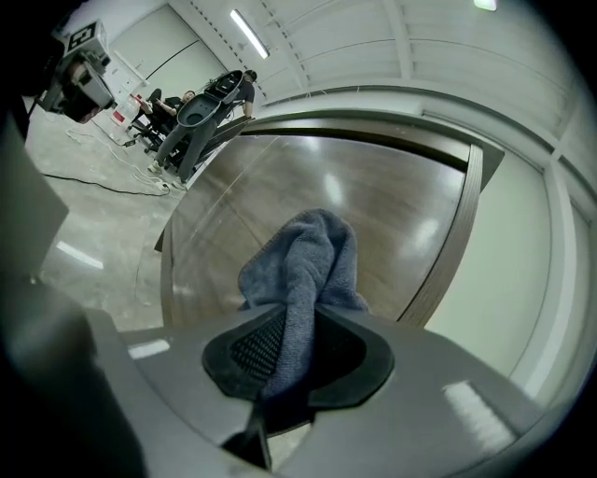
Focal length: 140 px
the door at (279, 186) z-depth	20.1cm
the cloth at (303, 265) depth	10.9cm
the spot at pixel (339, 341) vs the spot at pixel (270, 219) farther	the spot at pixel (270, 219)
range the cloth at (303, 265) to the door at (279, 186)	14.0cm
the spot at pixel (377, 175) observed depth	13.4cm
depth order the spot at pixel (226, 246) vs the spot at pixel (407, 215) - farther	the spot at pixel (226, 246)
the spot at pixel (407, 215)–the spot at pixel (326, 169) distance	11.4cm
